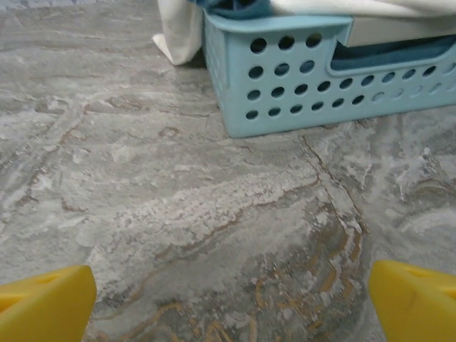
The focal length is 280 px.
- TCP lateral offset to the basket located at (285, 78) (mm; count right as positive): 32
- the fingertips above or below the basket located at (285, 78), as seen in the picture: below
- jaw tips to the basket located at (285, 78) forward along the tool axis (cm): 9.7
